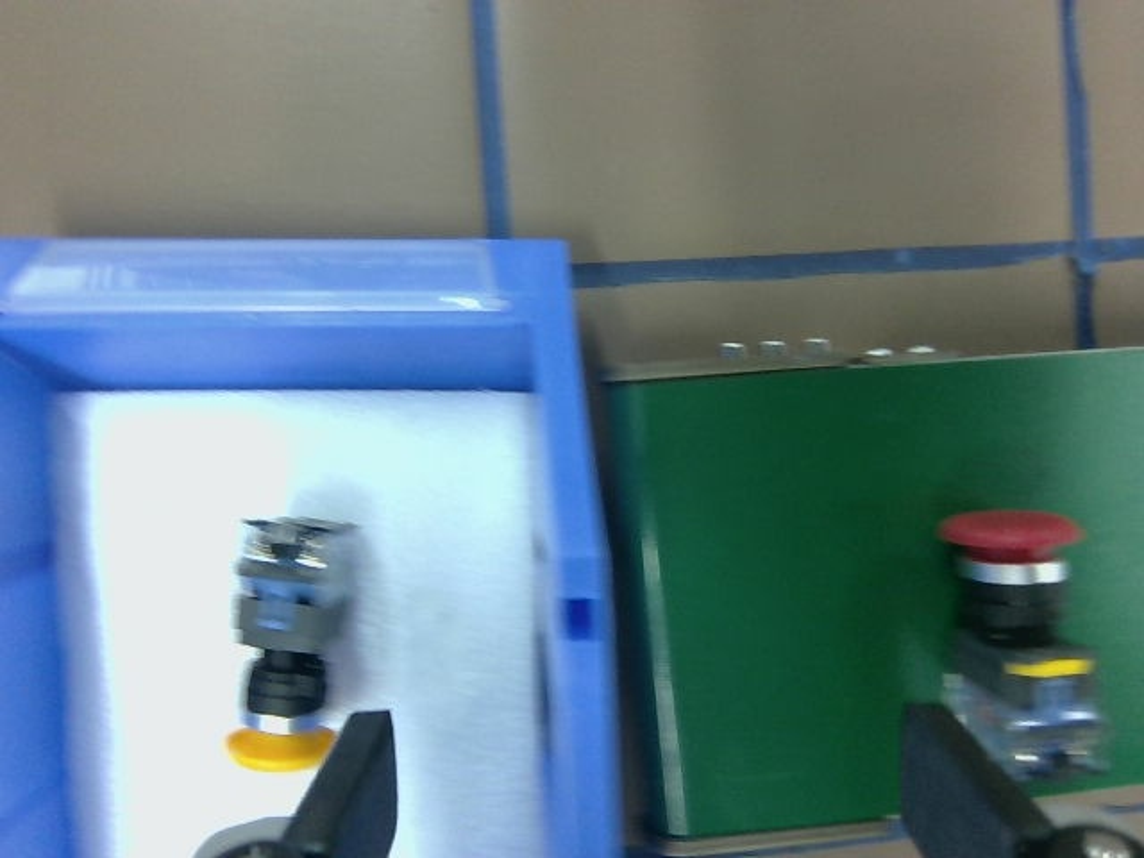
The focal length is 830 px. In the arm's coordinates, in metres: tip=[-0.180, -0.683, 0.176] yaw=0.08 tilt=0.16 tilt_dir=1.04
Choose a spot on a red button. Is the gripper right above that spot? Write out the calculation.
Red button: pixel (994, 535)
Spot straight below the gripper: (615, 673)
Offset right in the image ≈ 0.128 m
Offset up in the image ≈ 0.025 m
Image right, in the arm's axes = (cos(yaw), sin(yaw)) = (cos(0.08), sin(0.08)) = (0.997, 0.080)
Image up, in the arm's axes = (-sin(yaw), cos(yaw)) = (-0.080, 0.997)
Move = offset right × image right + offset up × image up = 0.128 × (0.997, 0.080) + 0.025 × (-0.080, 0.997) = (0.126, 0.035) m
Goal = tip + move = (-0.180, -0.683) + (0.126, 0.035) = (-0.054, -0.648) m
Distance to move = √(0.126² + 0.035²) = 0.131 m
Lined up (within 0.02 m)? 0.131 ≥ 0.02, so no
